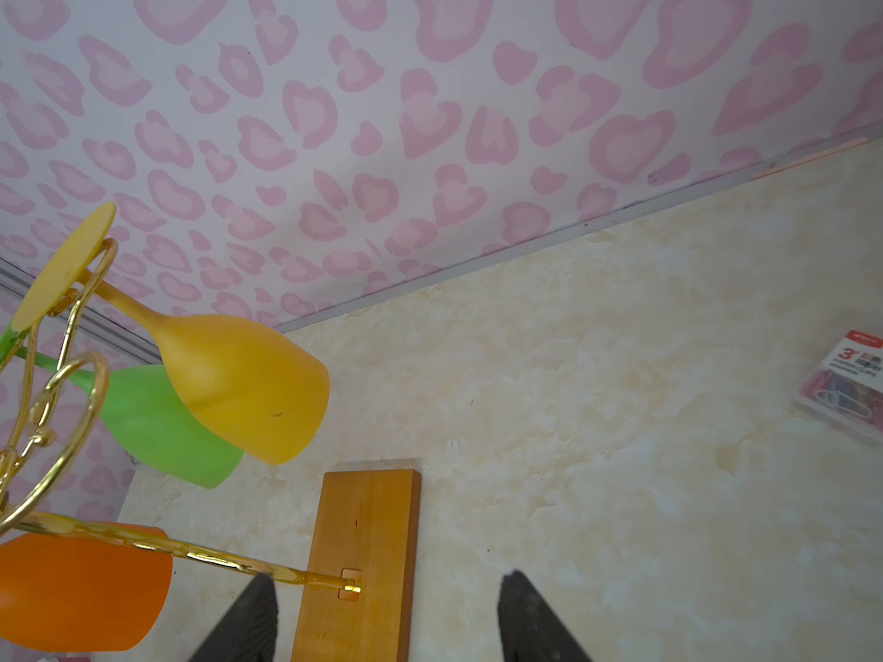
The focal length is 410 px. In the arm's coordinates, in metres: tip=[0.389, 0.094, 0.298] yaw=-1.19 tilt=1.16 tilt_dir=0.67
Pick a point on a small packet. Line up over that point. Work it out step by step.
Small packet: at (864, 402)
Going straight down, the gripper lands at: (597, 639)
Offset right in the picture ≈ 0.196 m
Offset up in the picture ≈ 0.114 m
Picture right, in the arm's axes = (cos(yaw), sin(yaw)) = (cos(-1.19), sin(-1.19)) = (0.372, -0.928)
Picture up, in the arm's axes = (-sin(yaw), cos(yaw)) = (0.928, 0.372)
Move = offset right × picture right + offset up × picture up = 0.196 × (0.372, -0.928) + 0.114 × (0.928, 0.372) = (0.179, -0.139) m
Goal = tip + move = (0.389, 0.094) + (0.179, -0.139) = (0.568, -0.045) m
Distance to move = √(0.179² + (-0.139)²) = 0.227 m
Lined up to begin with (within 0.02 m)? 0.227 ≥ 0.02, so no
